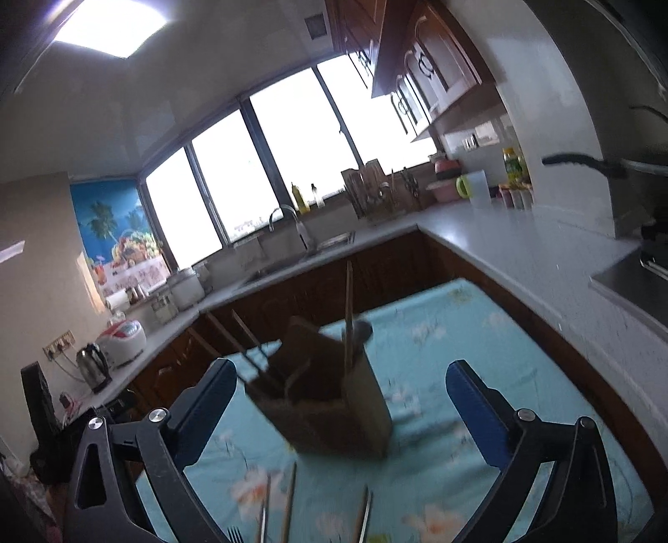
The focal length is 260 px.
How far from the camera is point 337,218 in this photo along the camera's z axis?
71.60 inches

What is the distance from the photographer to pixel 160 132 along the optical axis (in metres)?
1.586

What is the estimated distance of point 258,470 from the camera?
28.5cm

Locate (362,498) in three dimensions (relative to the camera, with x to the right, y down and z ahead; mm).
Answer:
(25, 243, 212)

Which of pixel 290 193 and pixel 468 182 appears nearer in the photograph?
pixel 468 182

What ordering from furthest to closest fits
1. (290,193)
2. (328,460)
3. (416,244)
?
(290,193) → (416,244) → (328,460)

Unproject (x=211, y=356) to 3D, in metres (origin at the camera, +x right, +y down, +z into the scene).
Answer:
(-0.825, 0.468, 1.443)

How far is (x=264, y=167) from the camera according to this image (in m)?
1.923

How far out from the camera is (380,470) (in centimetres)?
24.2

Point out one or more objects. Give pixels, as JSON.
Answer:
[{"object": "loose utensils", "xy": [289, 501]}, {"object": "wooden utensil holder", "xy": [334, 401]}]

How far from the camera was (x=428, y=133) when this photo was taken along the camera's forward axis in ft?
4.808

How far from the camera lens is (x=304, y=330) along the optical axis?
0.976 ft

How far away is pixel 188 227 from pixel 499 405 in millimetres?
2621

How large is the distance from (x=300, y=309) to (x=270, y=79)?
200.8 cm

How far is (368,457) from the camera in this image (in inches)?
10.44

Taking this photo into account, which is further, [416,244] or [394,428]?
[416,244]

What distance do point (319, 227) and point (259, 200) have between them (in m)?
0.632

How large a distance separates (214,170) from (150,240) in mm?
958
